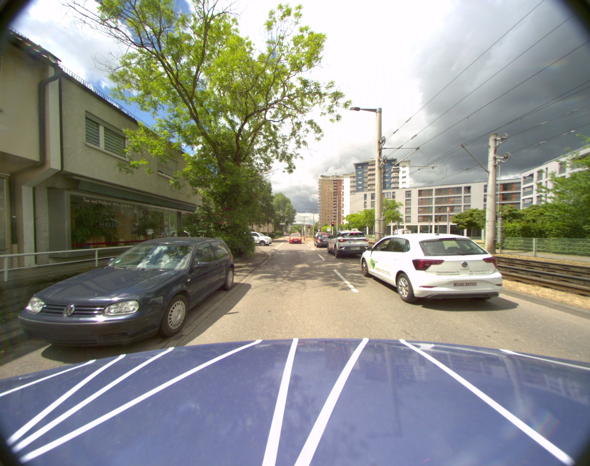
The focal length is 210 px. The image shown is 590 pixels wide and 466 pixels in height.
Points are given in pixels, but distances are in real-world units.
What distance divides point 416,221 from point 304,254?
65.7m

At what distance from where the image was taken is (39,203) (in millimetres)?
6819

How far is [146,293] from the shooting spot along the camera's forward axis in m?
2.94

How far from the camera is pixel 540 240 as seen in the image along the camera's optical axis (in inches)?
529

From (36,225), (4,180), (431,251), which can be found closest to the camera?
(431,251)

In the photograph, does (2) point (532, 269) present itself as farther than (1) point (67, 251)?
Yes

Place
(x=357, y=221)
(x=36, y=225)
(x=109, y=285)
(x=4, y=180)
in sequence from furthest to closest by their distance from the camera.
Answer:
(x=357, y=221), (x=36, y=225), (x=4, y=180), (x=109, y=285)

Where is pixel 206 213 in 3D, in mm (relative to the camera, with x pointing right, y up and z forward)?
(-4487, 1079, 10326)

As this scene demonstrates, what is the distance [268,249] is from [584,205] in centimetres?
2037

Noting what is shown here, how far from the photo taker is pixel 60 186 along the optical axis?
24.4ft

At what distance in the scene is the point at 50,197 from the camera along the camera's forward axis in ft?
22.9

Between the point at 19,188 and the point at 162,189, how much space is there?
5581mm

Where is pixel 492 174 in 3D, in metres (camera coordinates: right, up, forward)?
(12.84, 3.97, 13.58)

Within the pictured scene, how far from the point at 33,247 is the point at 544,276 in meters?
18.2

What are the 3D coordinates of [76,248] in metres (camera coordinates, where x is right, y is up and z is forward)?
(-7.86, -0.48, 7.41)

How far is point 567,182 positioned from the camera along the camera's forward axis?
11618 millimetres

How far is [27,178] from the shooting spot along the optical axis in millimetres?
6125

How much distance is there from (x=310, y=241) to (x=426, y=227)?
190 feet

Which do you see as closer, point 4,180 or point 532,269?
point 4,180

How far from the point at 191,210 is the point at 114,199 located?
20.7 ft

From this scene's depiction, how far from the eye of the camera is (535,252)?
11451 millimetres

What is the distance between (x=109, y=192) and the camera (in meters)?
8.57
